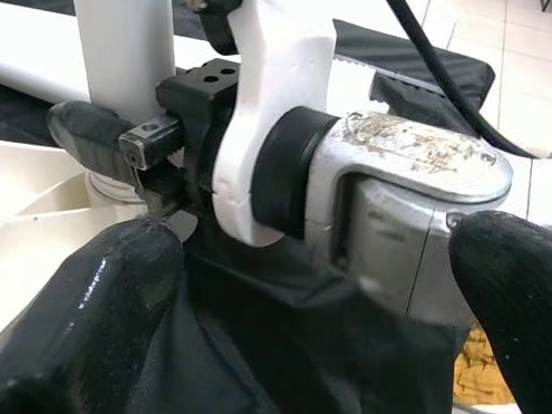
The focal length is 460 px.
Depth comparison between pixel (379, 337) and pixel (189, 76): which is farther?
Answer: pixel (379, 337)
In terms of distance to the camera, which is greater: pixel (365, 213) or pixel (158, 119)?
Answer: pixel (158, 119)
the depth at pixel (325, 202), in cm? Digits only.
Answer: 13.8
